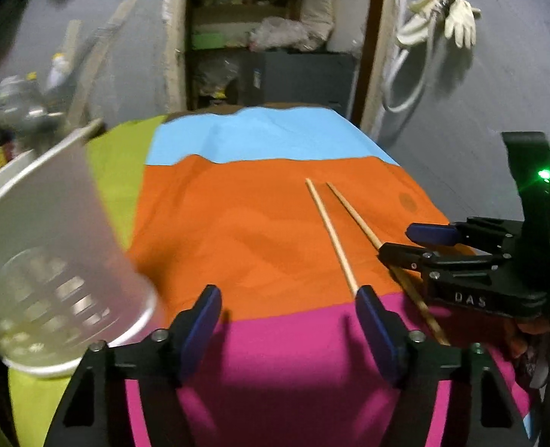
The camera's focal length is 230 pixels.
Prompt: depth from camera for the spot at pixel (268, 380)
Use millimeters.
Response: 113 mm

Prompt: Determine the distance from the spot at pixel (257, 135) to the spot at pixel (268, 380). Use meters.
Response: 0.299 m

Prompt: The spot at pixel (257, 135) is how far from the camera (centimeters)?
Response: 31.7 cm

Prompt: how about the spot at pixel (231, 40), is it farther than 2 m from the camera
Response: No

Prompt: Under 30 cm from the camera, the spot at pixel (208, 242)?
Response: Yes

